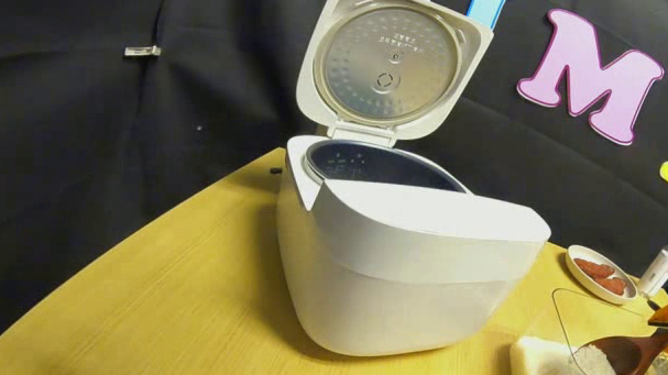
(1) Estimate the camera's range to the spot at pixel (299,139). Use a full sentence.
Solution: The estimated depth of the spot at pixel (299,139) from the camera is 46.3 cm.
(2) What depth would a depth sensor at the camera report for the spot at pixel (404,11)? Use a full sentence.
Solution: In camera coordinates, the spot at pixel (404,11) has a depth of 40.5 cm.
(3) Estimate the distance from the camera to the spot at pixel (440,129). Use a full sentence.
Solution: In camera coordinates, the spot at pixel (440,129) has a depth of 78.8 cm.
